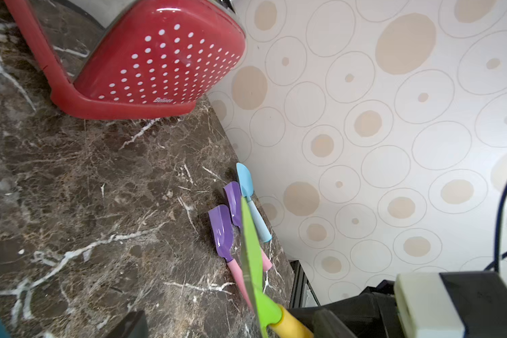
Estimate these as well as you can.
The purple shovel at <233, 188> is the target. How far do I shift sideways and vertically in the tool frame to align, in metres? Right: 0.009 m and down: 0.132 m.
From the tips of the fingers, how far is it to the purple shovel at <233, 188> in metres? About 0.415 m.
